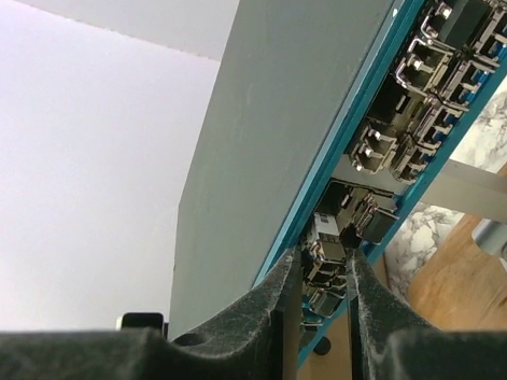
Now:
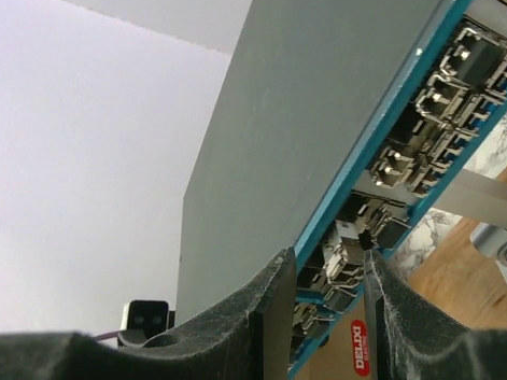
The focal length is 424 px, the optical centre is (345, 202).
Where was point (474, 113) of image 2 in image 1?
[462, 84]
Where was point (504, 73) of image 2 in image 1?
[494, 35]
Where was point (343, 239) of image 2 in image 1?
[322, 235]
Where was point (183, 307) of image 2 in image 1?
[176, 317]
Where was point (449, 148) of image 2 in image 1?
[437, 125]
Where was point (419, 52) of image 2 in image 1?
[395, 12]
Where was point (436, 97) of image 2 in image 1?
[417, 64]
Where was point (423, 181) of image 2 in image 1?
[410, 165]
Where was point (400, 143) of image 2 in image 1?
[382, 123]
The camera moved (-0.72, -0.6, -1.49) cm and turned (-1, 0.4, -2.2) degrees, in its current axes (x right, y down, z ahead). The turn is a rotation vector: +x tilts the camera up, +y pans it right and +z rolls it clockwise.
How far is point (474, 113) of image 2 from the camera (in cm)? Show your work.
Match in image 1: (462, 84)
Lens distortion: small
Without the rotation = (462, 84) rotated by (1, -0.4, 2.2) degrees = (464, 81)
Shift in y = 81 - 113 = -32 px
Pixels from centre = 81 - 202 = -121 px
Depth = (focal length * move down - pixels from centre * move ahead) / shift = (424 * (-0.6) - (-121) * (-1.49)) / (-32) = (-254.4 - 180.29) / (-32) = -434.69 / (-32) = 13.6 cm
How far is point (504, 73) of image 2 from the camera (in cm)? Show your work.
Match in image 1: (494, 35)
Lens distortion: small
Without the rotation = (494, 35) rotated by (1, -0.4, 2.2) degrees = (498, 33)
Shift in y = 33 - 73 = -40 px
Pixels from centre = 33 - 202 = -169 px
Depth = (focal length * move down - pixels from centre * move ahead) / shift = (424 * (-0.6) - (-169) * (-1.49)) / (-40) = (-254.4 - 251.81) / (-40) = -506.21 / (-40) = 12.7 cm
